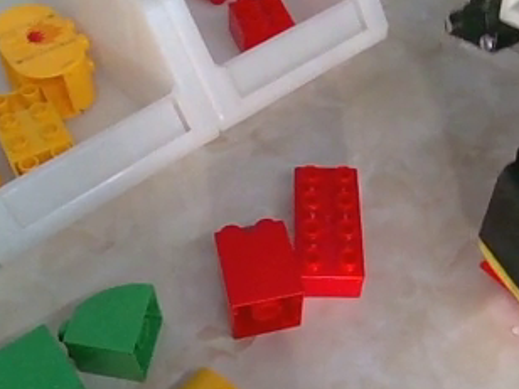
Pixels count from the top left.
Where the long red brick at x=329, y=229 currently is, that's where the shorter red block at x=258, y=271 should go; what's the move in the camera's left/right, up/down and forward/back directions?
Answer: right by 31 mm, up by 19 mm, forward by 26 mm
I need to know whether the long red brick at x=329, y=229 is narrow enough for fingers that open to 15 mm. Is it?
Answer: no
